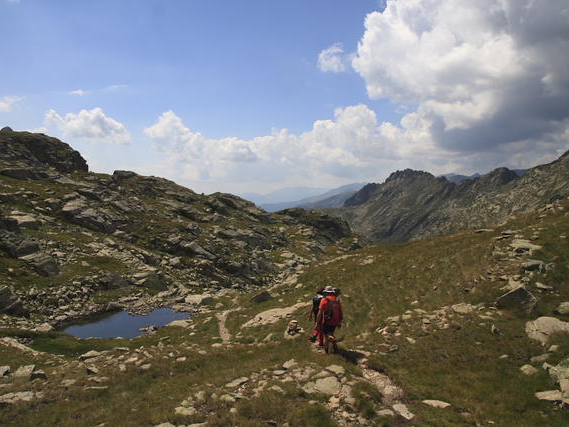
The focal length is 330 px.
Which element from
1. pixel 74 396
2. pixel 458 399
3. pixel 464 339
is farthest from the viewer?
pixel 464 339

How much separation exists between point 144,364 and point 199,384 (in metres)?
5.40

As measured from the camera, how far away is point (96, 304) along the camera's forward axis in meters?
47.0

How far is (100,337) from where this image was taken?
36.4 metres

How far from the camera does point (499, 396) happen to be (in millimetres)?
13479

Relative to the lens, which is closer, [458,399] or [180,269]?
[458,399]

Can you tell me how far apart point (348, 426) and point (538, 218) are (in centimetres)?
3468

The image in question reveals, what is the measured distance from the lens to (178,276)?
66.9 m

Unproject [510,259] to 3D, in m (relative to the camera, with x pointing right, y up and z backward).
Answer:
(17.65, -3.63, -26.50)

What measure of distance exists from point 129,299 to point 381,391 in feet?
153

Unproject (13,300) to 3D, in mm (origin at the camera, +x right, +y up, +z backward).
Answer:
(-31043, -10002, -37047)

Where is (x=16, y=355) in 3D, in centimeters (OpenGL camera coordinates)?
(-2054, -1090, -2479)

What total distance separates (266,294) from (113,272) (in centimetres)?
3122

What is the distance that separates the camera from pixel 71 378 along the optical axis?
700 inches

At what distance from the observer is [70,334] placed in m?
36.3

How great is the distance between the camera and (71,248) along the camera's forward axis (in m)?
58.9

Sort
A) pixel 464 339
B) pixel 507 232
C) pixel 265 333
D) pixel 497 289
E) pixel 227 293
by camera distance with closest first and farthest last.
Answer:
pixel 464 339, pixel 497 289, pixel 265 333, pixel 507 232, pixel 227 293

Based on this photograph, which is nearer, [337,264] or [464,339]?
[464,339]

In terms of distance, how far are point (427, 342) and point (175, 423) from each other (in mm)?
13916

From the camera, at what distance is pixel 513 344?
17.3 metres

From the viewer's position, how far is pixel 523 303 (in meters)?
20.5

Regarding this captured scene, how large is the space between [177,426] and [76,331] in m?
35.0
